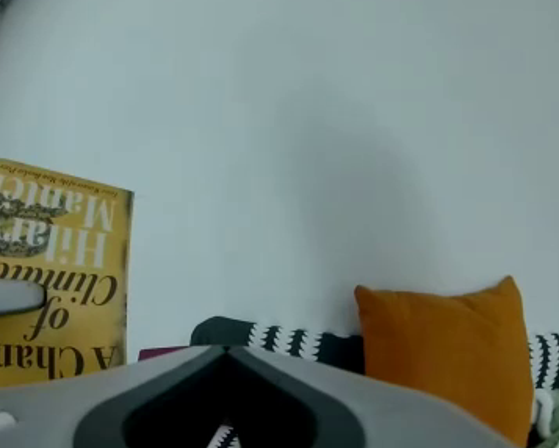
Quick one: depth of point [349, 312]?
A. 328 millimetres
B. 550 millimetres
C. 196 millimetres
B

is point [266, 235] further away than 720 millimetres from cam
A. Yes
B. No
B

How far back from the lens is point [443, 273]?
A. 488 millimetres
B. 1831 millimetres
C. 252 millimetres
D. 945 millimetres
A

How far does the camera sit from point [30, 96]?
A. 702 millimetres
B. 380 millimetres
A

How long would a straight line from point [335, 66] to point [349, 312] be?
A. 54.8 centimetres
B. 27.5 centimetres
A

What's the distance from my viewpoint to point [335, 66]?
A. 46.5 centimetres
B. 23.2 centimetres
A

